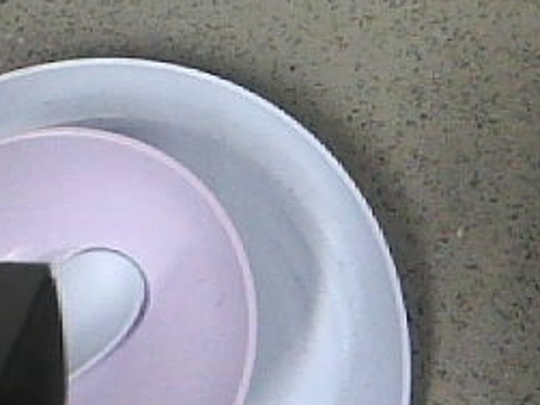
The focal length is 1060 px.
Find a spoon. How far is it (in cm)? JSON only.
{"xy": [102, 287], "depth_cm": 38.0}
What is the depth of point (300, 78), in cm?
43.3
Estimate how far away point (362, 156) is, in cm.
41.6
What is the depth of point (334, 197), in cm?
38.1
